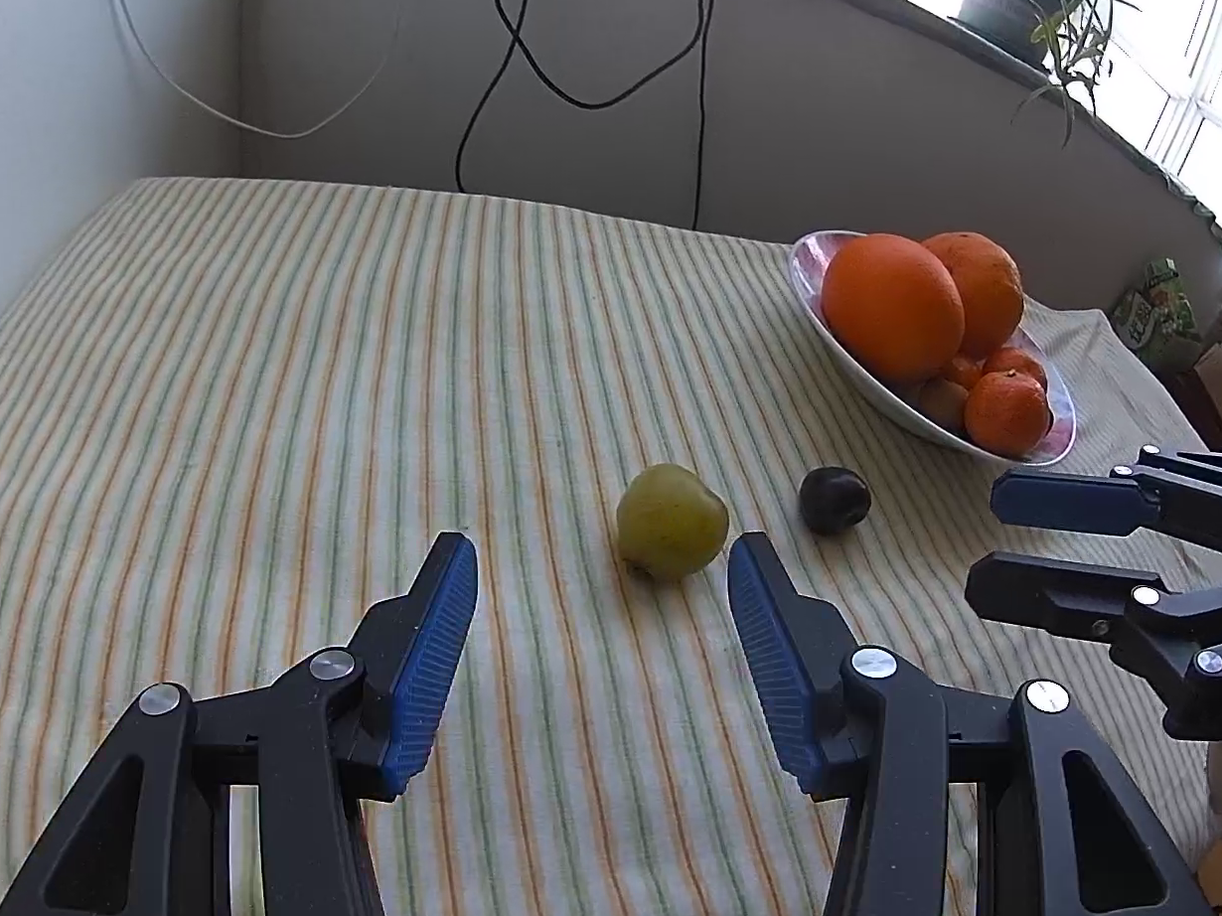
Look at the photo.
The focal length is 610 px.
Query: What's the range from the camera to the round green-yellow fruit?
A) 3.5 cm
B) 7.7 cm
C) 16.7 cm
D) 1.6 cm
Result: C)
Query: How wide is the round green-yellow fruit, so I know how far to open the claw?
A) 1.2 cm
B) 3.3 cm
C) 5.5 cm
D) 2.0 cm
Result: B)
